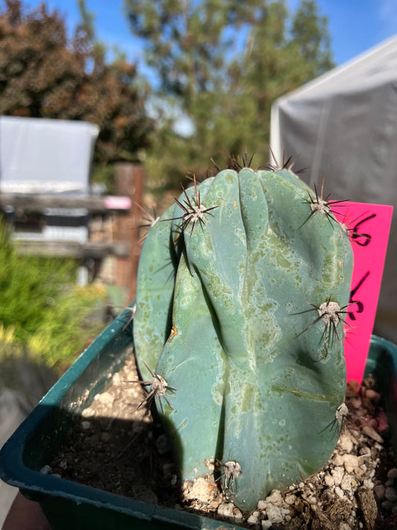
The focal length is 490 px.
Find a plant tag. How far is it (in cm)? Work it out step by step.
Position in the image: (364, 277)
Edges: (357, 380), (369, 204)
Apparent span = sqrt((369 - 357)^2 + (380 - 204)^2) = 176 px
True span ≈ 6.4 cm
Depth = focal length * true span / apparent span = 490 * 6.4 / 176 = 17.8 cm
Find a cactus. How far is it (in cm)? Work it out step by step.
Position in the image: (246, 329)
Edges: (243, 168), (252, 508)
Apparent span = sqrt((252 - 243)^2 + (508 - 168)^2) = 340 px
True span ≈ 10.2 cm
Depth = focal length * true span / apparent span = 490 * 10.2 / 340 = 14.7 cm
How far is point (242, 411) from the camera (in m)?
0.14
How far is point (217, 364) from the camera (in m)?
0.15
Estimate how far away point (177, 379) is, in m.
0.15
